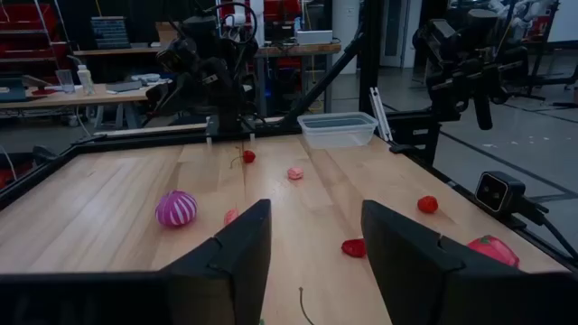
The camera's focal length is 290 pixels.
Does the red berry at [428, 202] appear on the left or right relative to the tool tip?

The side of the gripper that the red berry at [428, 202] is on is the right.

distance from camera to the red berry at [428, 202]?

Looking through the camera, the red berry at [428, 202] is about 0.415 m away.

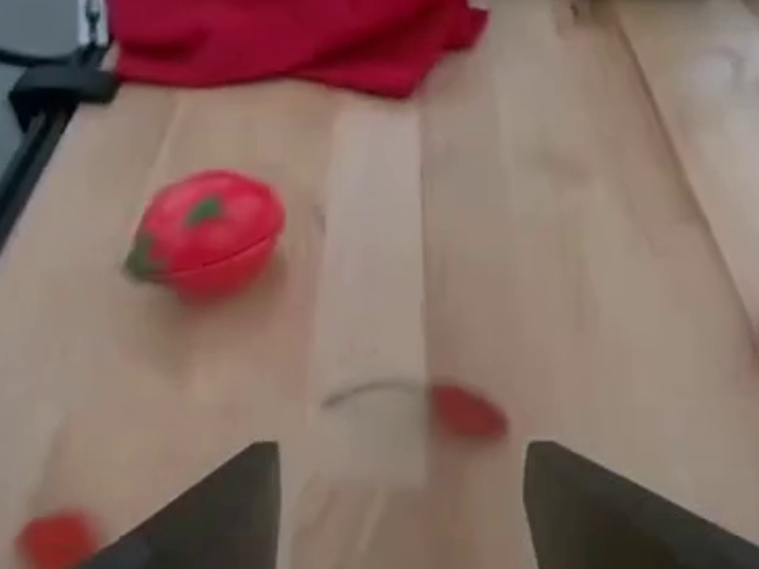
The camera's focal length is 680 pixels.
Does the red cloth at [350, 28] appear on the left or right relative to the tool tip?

The side of the gripper that the red cloth at [350, 28] is on is the left.

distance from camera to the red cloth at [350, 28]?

Looking through the camera, the red cloth at [350, 28] is about 0.396 m away.

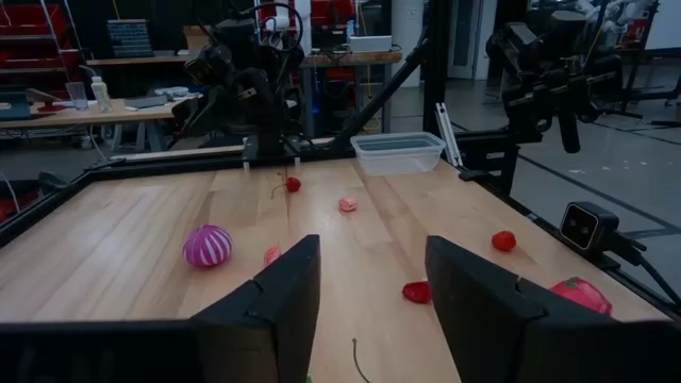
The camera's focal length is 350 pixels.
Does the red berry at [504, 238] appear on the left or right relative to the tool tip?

The side of the gripper that the red berry at [504, 238] is on is the right.

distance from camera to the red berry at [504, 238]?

Looking through the camera, the red berry at [504, 238] is about 0.415 m away.

